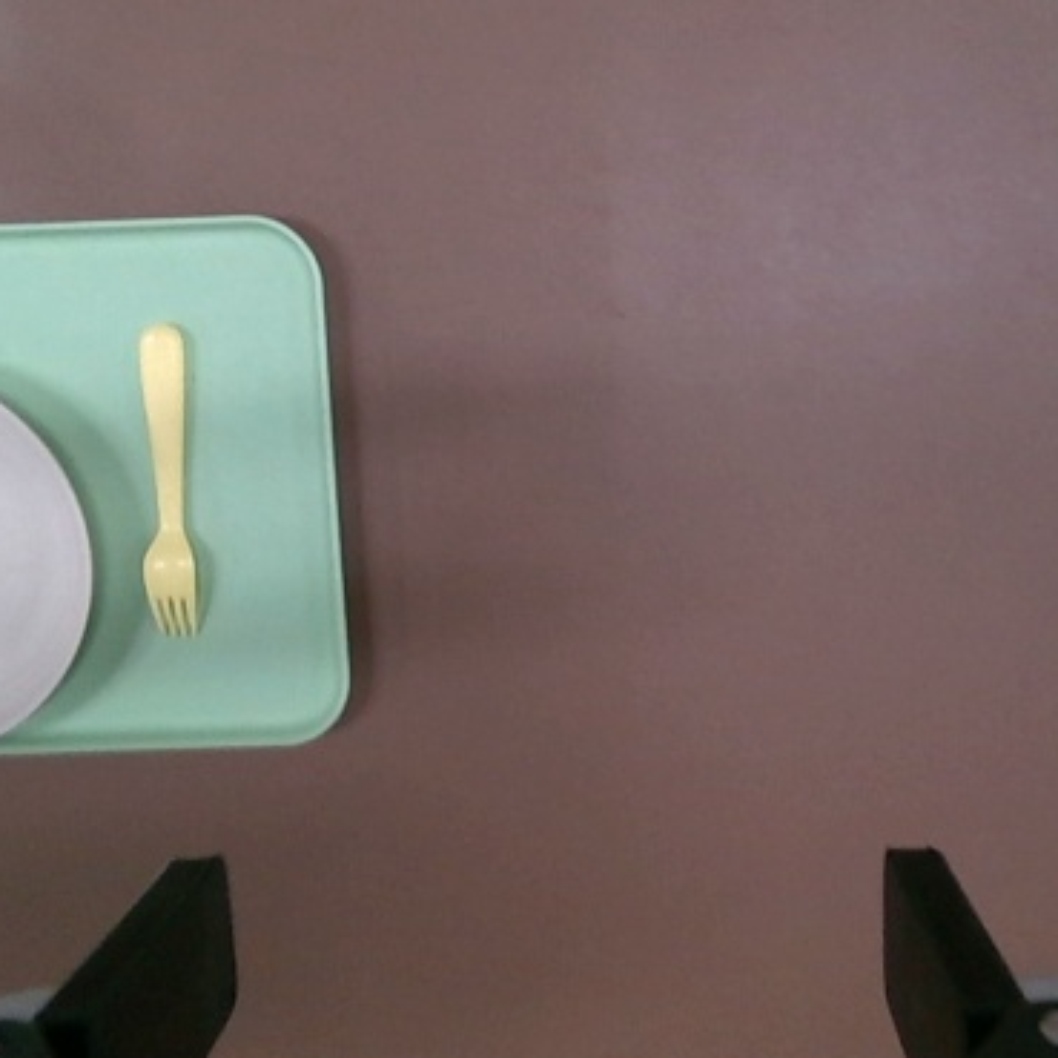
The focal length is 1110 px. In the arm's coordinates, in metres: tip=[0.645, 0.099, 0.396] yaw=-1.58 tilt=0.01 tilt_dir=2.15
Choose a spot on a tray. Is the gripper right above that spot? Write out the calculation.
Tray: pixel (268, 319)
Spot straight below the gripper: (612, 484)
Error right in the image ~ -0.168 m
Error up in the image ~ 0.084 m
Image right, in the arm's axes = (cos(yaw), sin(yaw)) = (cos(-1.58), sin(-1.58)) = (-0.009, -1.000)
Image up, in the arm's axes = (-sin(yaw), cos(yaw)) = (1.000, -0.009)
Move = error right * image right + error up * image up = -0.168 * (-0.009, -1.000) + 0.084 * (1.000, -0.009) = (0.086, 0.167) m
Goal = tip + move = (0.645, 0.099) + (0.086, 0.167) = (0.731, 0.266) m
Distance to move = sqrt(0.086**2 + 0.167**2) = 0.188 m
Lined up (within 0.02 m)? 0.188 >= 0.02, so no
